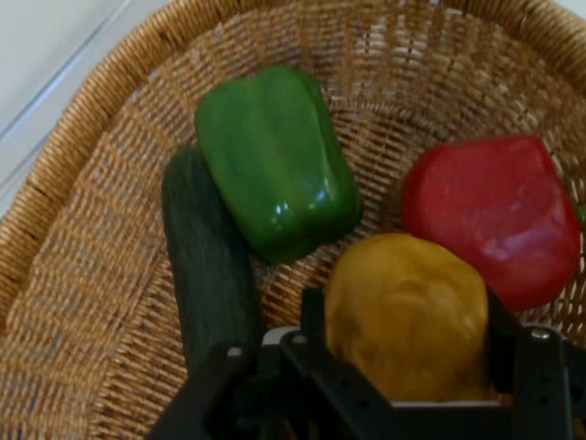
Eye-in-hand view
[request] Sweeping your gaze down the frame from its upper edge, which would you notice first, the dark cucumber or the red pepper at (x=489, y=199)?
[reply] the red pepper
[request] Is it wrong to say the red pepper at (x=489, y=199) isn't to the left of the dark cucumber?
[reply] no
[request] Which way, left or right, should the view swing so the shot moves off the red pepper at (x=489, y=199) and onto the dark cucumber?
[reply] left
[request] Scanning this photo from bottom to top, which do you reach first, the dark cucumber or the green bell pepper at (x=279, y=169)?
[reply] the dark cucumber
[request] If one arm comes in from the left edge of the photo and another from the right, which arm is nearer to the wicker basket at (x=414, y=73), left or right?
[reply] right
